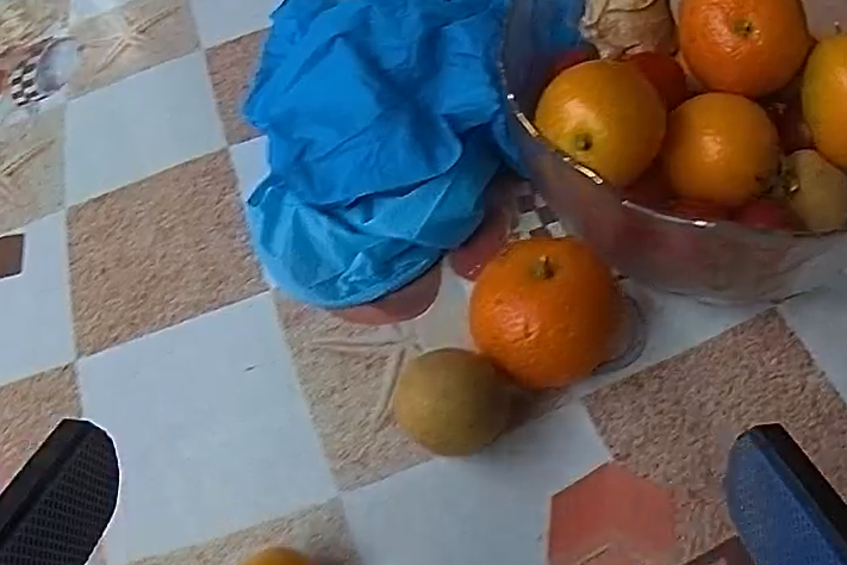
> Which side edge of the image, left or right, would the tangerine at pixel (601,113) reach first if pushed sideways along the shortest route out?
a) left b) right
b
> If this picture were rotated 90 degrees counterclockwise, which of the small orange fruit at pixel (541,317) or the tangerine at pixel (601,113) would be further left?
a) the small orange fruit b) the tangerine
b
